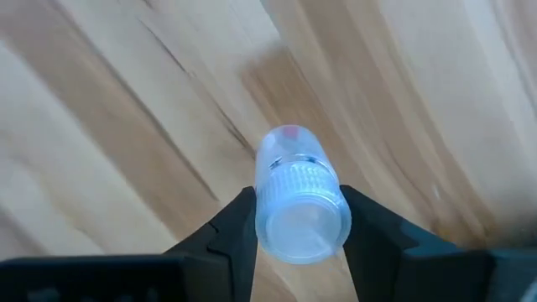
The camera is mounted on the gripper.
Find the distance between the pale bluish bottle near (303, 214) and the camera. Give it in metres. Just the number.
0.084
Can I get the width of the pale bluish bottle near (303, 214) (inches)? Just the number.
1.1
